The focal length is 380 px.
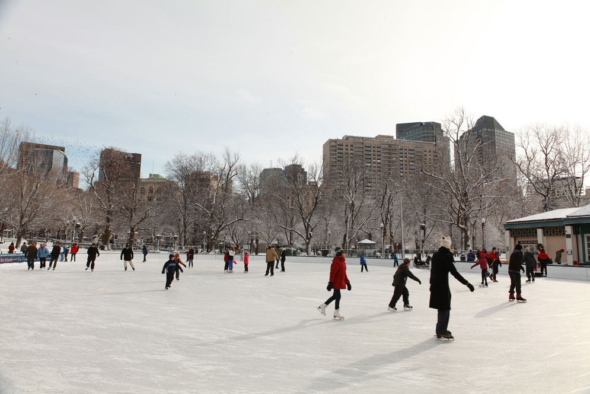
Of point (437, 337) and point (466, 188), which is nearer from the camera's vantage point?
point (437, 337)

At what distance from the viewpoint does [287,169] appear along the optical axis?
160 feet

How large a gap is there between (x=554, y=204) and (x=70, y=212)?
63.8 meters

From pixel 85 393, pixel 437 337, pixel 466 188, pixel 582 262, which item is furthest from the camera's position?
pixel 466 188

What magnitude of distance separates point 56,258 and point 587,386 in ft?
78.8

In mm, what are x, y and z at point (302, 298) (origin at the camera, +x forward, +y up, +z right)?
(11523, -3112, 236)

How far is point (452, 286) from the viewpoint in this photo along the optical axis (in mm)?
15672

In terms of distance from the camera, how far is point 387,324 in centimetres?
762

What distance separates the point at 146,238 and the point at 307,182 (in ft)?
135

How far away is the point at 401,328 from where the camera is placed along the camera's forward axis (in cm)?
723

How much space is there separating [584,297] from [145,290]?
14567mm

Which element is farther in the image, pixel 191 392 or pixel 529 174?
pixel 529 174

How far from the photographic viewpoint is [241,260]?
39750mm

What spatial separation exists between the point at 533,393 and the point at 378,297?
26.8 feet

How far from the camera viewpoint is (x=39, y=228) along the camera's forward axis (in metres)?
60.7

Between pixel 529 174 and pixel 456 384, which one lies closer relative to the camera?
pixel 456 384

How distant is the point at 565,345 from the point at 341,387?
430cm

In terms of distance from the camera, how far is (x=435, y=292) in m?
6.19

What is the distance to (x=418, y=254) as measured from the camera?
104 feet

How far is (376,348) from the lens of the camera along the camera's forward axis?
5746mm

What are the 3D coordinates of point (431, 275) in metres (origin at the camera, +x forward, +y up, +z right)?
(6.36, -1.33, 2.31)

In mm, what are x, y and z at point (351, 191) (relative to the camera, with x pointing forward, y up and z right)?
(44875, 671, 6783)

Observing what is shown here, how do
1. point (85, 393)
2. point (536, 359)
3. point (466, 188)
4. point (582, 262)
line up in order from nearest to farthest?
point (85, 393)
point (536, 359)
point (582, 262)
point (466, 188)
